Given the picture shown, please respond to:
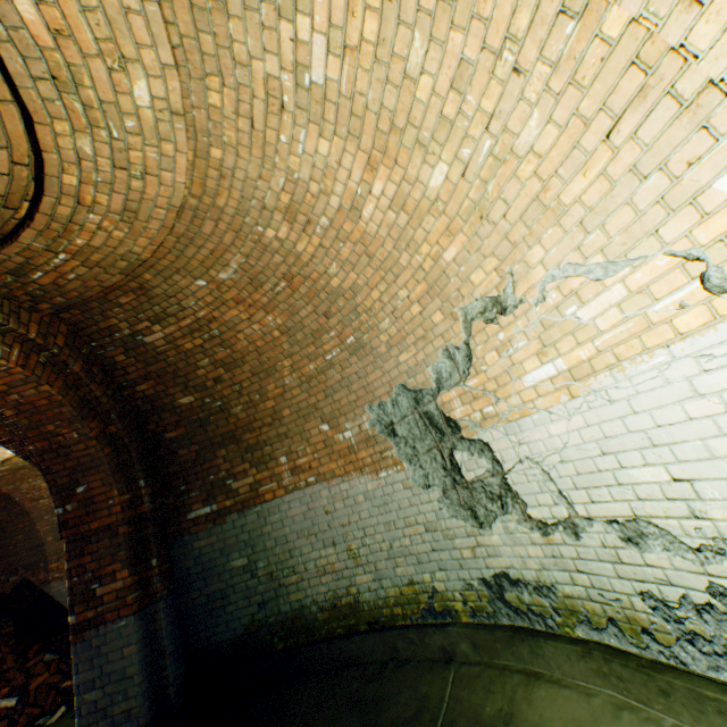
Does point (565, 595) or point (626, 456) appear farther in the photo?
point (565, 595)

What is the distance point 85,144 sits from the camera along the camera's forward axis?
7.72 ft

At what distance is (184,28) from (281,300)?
7.62 feet

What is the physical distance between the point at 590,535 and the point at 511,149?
2457 millimetres

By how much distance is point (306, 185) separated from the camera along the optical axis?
2.96 meters

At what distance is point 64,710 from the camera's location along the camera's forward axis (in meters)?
6.68

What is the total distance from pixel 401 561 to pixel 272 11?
15.0 feet

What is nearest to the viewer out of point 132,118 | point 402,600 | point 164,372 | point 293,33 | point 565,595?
point 293,33

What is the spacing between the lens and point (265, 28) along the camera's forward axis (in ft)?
6.72

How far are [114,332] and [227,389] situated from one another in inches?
56.2

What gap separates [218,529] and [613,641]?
4271 millimetres

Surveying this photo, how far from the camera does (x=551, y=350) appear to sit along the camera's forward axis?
238 cm

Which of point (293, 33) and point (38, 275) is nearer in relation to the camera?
point (293, 33)

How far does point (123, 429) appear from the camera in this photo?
177 inches

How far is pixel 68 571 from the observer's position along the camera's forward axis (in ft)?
13.4

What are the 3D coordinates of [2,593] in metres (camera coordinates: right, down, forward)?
(-8.89, 5.67, 8.96)

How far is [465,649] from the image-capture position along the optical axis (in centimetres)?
332

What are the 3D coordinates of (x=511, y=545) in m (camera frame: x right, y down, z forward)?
(1.23, 1.52, 3.02)

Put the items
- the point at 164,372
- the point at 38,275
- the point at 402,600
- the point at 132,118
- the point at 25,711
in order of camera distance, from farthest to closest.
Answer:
the point at 25,711 → the point at 164,372 → the point at 402,600 → the point at 38,275 → the point at 132,118

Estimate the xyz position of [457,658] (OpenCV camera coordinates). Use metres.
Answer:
(0.86, 2.71, 3.34)

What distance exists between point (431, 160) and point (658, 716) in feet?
11.8

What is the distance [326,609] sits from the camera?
425cm
